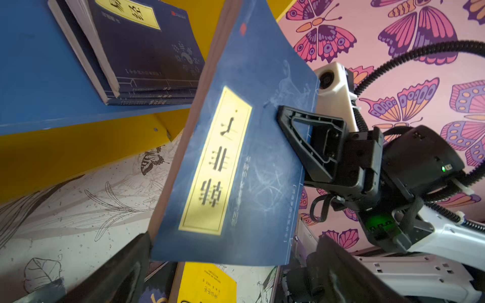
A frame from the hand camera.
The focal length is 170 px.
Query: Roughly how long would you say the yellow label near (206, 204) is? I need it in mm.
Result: 89
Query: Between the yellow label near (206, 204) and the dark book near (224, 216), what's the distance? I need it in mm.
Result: 17
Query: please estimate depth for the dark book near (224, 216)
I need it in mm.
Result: 114
